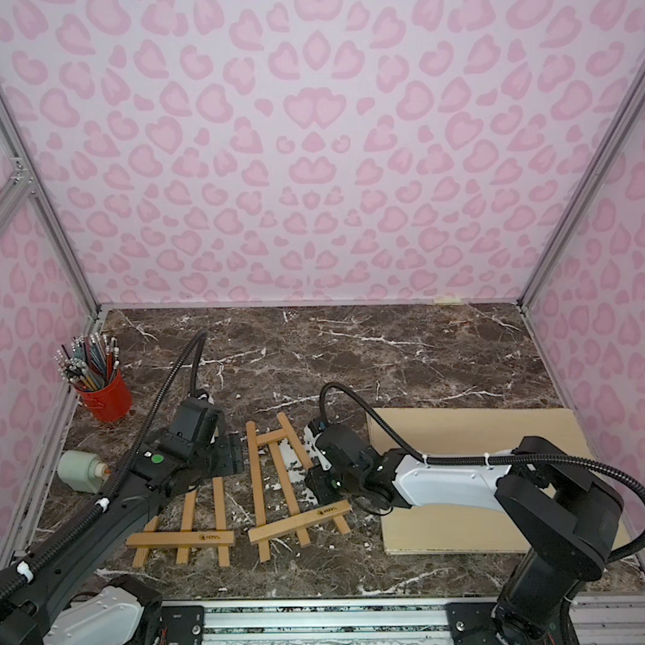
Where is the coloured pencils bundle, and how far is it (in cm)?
(90, 362), 97.3 cm
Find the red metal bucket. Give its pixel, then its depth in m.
(110, 404), 0.961 m
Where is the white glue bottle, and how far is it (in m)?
(76, 469), 0.838 m
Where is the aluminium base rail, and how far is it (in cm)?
(314, 634), 76.2 cm
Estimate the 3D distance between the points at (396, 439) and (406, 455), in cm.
3.2
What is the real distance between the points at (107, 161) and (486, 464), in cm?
92.0
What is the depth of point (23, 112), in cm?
88.2
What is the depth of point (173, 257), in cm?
115.7
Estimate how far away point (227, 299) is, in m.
1.269
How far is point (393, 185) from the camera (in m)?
1.015
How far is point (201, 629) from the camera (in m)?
0.751
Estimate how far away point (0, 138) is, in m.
0.884
